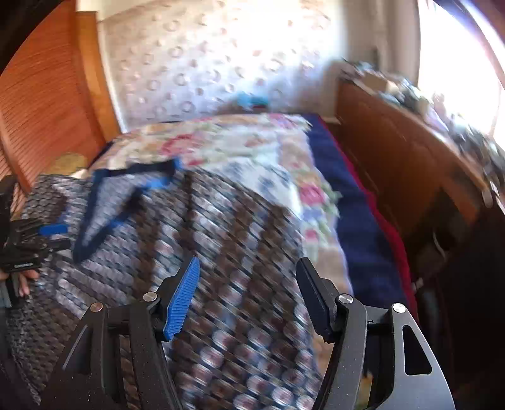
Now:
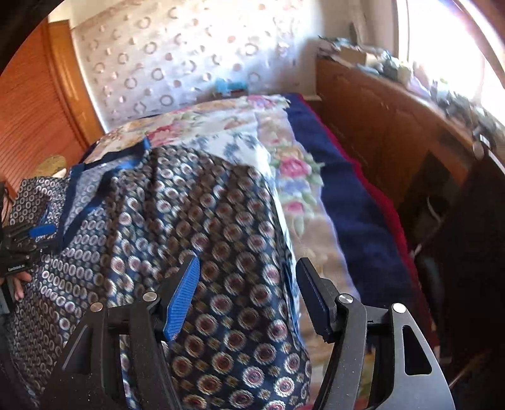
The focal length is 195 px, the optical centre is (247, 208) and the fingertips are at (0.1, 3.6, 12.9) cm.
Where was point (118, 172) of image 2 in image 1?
[148, 191]
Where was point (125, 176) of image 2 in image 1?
[158, 197]
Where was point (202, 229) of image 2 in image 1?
[241, 266]
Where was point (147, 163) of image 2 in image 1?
[181, 186]
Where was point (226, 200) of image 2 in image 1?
[264, 240]
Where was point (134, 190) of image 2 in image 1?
[168, 215]
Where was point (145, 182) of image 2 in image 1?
[181, 210]
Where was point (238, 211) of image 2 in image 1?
[274, 252]
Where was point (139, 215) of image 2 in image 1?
[177, 245]
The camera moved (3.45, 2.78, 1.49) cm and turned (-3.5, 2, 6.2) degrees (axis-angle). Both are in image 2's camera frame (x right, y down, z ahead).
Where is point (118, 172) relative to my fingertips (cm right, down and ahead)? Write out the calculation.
Same point in image 1: (148, 191)
Lens distortion: too large to triangulate
Estimated depth: about 23.6 cm
Right of the camera: about -18.8 cm
Down from the camera: about -5.2 cm
Offset = (right, down, depth) - fingertips = (-18.8, -5.2, 23.6) - (0.1, 3.6, 12.9) = (-18.9, -8.8, 10.7) cm
If I closed now, would that point be between the fingertips? no
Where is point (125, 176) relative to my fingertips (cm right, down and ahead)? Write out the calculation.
Same point in image 1: (158, 197)
Lens distortion: too large to triangulate
Estimated depth: about 22.6 cm
Right of the camera: about -16.6 cm
Down from the camera: about -4.5 cm
Offset = (right, down, depth) - fingertips = (-16.6, -4.5, 22.6) - (0.1, 3.6, 12.9) = (-16.7, -8.1, 9.7) cm
If I closed now, would that point be between the fingertips? no
